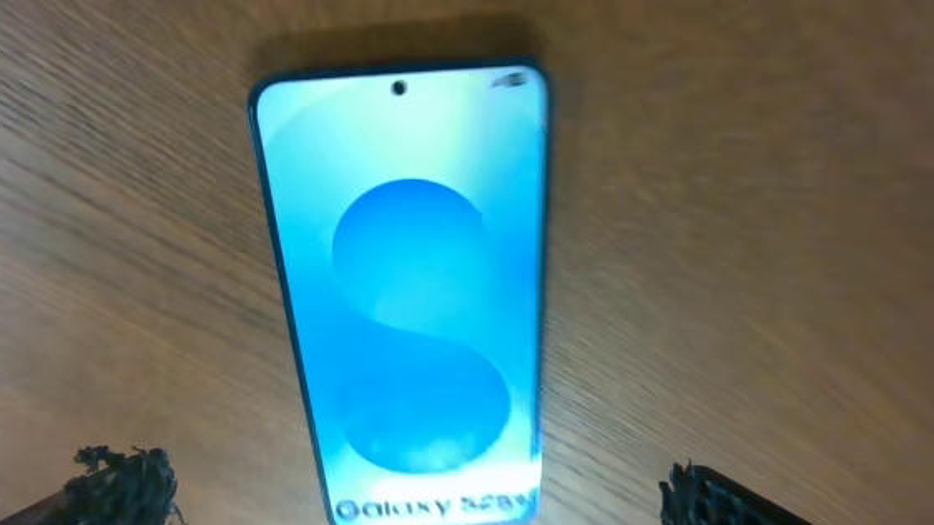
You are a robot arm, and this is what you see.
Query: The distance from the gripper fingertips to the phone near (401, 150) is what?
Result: Around 86 mm to the phone near (401, 150).
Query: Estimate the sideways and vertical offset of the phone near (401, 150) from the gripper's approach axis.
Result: Move the gripper 7 mm to the left and 45 mm up.
